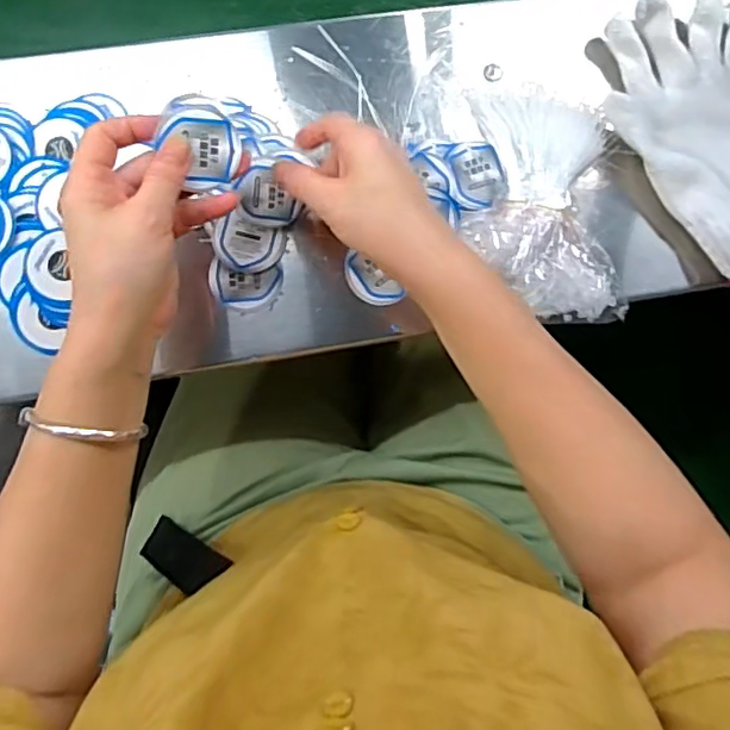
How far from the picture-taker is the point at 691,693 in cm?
28.5

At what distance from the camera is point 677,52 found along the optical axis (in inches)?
18.14

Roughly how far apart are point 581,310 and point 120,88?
351 mm

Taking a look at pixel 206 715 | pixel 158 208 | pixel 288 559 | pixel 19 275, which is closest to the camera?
pixel 206 715

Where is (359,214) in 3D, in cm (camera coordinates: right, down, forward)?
(-0.3, -8.5, 36.8)

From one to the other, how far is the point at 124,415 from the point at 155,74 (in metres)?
0.248

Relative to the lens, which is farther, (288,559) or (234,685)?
(288,559)

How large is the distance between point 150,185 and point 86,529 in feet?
0.609

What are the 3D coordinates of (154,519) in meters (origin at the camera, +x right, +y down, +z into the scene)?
(-0.169, 0.118, 0.563)

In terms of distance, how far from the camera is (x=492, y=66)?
46.5cm

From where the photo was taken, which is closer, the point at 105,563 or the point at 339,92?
the point at 105,563

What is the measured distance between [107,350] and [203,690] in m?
0.156

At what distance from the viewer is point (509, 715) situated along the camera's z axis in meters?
0.283

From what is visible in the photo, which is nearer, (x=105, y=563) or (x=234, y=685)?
(x=234, y=685)

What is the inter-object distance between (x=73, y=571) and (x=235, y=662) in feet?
0.385

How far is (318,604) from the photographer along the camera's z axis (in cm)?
35.5

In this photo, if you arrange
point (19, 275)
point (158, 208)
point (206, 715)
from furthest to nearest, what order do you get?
point (19, 275), point (158, 208), point (206, 715)

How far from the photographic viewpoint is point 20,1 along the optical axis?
46.1cm

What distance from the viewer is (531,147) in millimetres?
448

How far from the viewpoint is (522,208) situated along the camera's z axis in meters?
0.443

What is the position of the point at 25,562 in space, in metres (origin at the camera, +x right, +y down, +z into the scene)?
(-0.170, 0.095, 0.356)

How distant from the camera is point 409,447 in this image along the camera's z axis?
0.585 metres

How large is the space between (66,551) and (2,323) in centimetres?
16.0
